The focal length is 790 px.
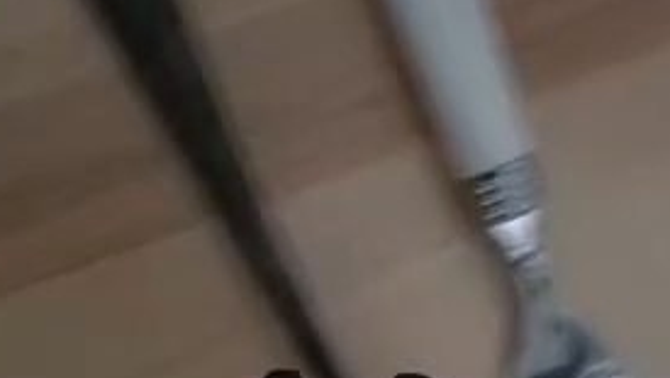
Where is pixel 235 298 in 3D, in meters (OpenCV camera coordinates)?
(-0.016, 0.018, 0.127)

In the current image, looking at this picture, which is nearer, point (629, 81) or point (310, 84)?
point (310, 84)

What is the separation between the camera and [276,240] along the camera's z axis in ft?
0.426

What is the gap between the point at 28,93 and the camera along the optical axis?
0.117 meters

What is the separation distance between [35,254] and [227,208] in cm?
3.1

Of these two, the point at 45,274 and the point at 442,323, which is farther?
the point at 442,323

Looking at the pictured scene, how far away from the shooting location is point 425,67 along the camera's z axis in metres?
0.138

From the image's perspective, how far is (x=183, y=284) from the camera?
0.409 ft

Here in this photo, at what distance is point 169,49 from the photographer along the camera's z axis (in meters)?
0.124

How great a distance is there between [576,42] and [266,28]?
0.059 m

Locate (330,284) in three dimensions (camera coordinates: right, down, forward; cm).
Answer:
(-0.1, 1.6, 13.3)

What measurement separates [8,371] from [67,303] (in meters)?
0.014

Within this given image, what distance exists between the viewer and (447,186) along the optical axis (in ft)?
0.464

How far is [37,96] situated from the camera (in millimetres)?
118

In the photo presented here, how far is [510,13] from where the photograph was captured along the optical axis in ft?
0.480

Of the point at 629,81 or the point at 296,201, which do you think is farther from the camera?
the point at 629,81

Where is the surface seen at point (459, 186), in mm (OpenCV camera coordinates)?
(22, 0, 142)

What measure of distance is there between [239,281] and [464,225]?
0.138ft

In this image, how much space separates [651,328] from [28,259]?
11.7cm

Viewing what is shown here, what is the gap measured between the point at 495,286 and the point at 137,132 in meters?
0.069

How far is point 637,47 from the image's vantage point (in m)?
0.156
